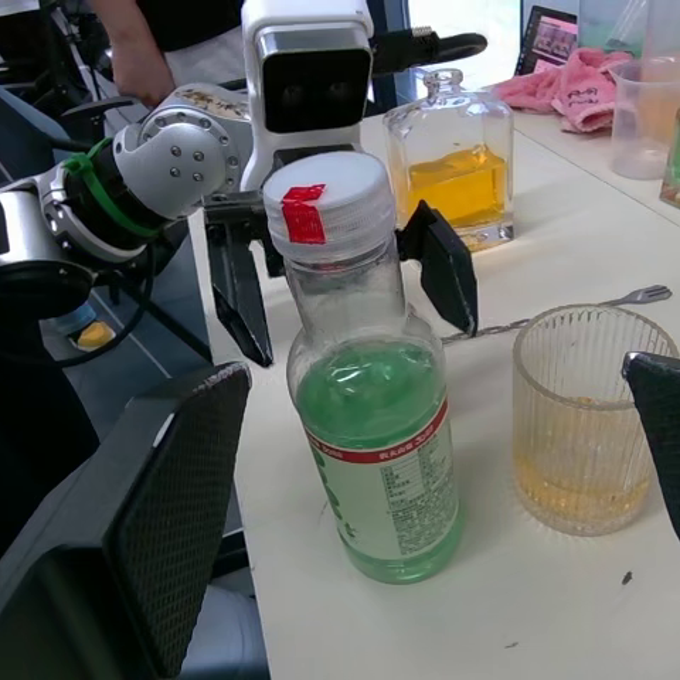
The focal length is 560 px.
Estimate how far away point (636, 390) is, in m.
0.101
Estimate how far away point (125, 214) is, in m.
0.324
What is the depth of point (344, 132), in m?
0.234
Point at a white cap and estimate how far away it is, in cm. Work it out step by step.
Pixel: (330, 201)
Edge pixels: (267, 224), (390, 190)
Apparent size = sqrt((390 - 267)**2 + (224 - 190)**2) = 128 px
Physical size ~ 3.7 cm
Distance = focal length * physical size / apparent size = 560 * 3.7 / 128 = 16.2 cm
